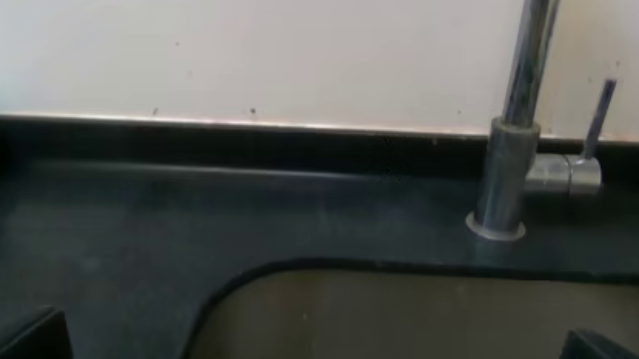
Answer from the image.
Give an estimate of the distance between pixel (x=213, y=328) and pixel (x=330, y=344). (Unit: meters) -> The distance is about 0.075 meters.
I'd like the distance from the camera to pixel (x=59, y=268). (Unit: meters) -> It's 0.369 meters away.
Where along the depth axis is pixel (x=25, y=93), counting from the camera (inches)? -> Looks like 19.9 inches.
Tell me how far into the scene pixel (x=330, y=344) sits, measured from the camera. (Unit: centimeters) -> About 31.1 centimeters from the camera.
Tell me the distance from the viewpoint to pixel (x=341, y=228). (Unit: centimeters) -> The depth is 41.4 centimeters.
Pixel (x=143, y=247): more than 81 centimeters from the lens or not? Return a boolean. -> false
